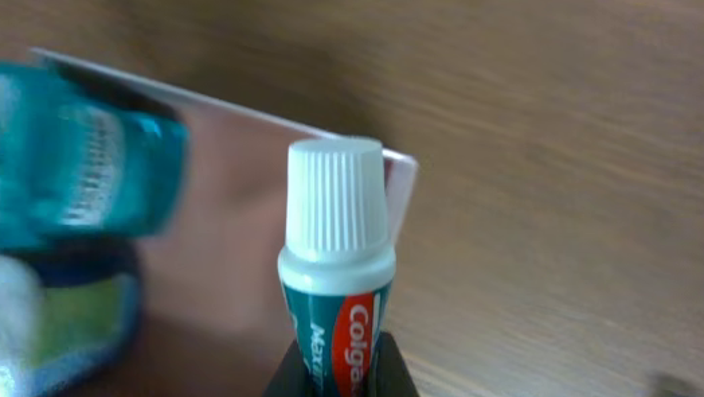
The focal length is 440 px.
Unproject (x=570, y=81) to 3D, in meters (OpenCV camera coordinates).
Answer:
(0.130, -0.070, 0.269)

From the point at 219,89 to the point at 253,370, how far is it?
18.8 centimetres

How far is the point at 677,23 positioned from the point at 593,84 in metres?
0.057

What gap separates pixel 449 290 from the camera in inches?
10.62

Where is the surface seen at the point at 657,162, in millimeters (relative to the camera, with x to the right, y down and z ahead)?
(176, -21, 261)

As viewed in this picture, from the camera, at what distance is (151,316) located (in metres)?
0.287

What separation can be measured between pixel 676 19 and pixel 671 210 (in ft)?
0.364

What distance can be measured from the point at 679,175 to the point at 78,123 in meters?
0.316

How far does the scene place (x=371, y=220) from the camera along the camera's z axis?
7.5cm

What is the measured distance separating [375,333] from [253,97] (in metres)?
0.240

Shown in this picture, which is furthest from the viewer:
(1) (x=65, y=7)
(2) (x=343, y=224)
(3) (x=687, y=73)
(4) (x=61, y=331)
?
(1) (x=65, y=7)

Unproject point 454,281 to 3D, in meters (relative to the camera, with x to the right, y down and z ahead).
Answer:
(0.062, 0.051, 0.270)

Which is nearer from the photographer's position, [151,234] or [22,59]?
[151,234]

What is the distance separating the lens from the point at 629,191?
10.32 inches

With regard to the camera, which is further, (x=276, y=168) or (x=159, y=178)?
(x=276, y=168)

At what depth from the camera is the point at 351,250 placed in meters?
0.073

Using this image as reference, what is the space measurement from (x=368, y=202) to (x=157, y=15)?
295 millimetres

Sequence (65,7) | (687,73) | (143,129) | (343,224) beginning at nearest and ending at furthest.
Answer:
(343,224) → (143,129) → (687,73) → (65,7)

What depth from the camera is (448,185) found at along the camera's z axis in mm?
273

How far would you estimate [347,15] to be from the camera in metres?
0.285

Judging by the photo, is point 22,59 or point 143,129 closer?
point 143,129

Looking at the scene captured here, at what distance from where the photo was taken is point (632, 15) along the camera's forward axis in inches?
10.51

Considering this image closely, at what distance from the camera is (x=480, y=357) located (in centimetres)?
26.6
